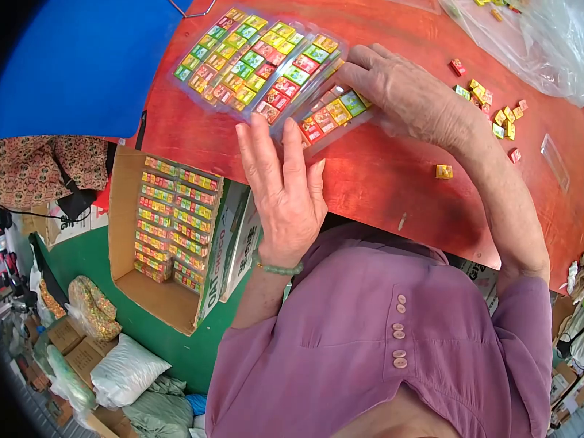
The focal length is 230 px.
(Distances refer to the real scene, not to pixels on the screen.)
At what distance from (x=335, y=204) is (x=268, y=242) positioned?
0.091 meters

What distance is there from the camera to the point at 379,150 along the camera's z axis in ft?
0.817

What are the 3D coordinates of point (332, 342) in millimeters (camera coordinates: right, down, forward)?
(38, 126, 202)

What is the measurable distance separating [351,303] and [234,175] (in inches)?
8.26

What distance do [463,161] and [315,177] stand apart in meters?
0.149

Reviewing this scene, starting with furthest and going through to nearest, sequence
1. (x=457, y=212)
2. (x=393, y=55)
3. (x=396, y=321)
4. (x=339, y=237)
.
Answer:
(x=339, y=237)
(x=457, y=212)
(x=396, y=321)
(x=393, y=55)

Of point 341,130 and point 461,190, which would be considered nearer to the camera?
point 341,130

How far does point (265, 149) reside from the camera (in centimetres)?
19.6

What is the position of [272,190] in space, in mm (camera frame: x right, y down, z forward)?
(-19, -27, 218)

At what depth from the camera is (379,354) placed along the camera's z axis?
6.85 inches

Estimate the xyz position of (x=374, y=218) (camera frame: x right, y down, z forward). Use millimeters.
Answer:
(102, 0, 266)

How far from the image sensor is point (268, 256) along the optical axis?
274 mm

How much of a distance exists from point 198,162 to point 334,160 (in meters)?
0.180

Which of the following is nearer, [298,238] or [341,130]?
[341,130]

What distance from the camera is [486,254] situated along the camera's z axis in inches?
9.82

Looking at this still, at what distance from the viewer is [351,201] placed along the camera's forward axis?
0.872ft

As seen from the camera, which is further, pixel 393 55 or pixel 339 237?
pixel 339 237

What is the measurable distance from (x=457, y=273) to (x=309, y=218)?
8.56 inches

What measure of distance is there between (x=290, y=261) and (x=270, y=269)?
26 millimetres

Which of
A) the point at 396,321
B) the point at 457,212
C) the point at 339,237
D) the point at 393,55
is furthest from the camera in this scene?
the point at 339,237

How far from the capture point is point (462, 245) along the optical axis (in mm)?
257

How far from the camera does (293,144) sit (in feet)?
0.641

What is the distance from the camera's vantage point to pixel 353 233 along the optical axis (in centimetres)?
39.6
